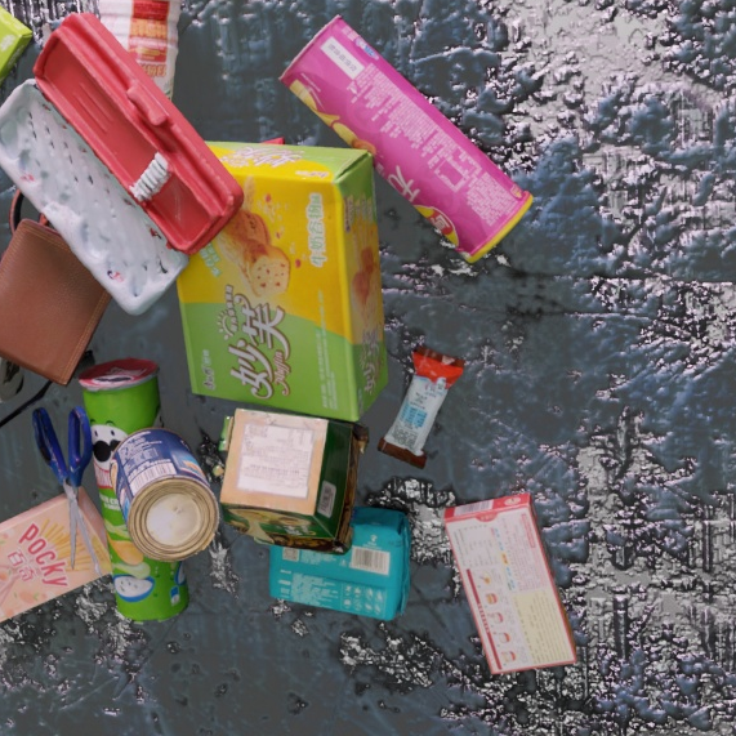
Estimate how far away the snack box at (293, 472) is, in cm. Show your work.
Edge pixels: (221, 448), (358, 470)
Physical span parallel to the image plane ≈ 11.6 cm
Span in pixels = √((358 - 221)² + (470 - 448)²) = 139 px
Focal length ≈ 1180 px
Distance from the camera = focal length · physical span / span in pixels = 1180 · 11.6 / 139 = 98.5 cm
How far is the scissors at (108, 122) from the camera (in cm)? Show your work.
Edge pixels: (46, 41), (166, 181)
Physical span parallel to the image plane ≈ 16.0 cm
Span in pixels = √((166 - 46)² + (181 - 41)²) = 184 px
Distance from the camera = focal length · physical span / span in pixels = 1180 · 16.0 / 184 = 102.6 cm
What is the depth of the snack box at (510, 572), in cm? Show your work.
Edge pixels: (484, 500), (534, 669)
Physical span parallel to the image plane ≈ 15.4 cm
Span in pixels = √((534 - 484)² + (669 - 500)²) = 176 px
Distance from the camera = focal length · physical span / span in pixels = 1180 · 15.4 / 176 = 103.2 cm
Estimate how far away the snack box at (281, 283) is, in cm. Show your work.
Edge pixels: (281, 145), (282, 410)
Physical span parallel to the image plane ≈ 21.4 cm
Span in pixels = √((282 - 281)² + (410 - 145)²) = 265 px
Distance from the camera = focal length · physical span / span in pixels = 1180 · 21.4 / 265 = 95.3 cm
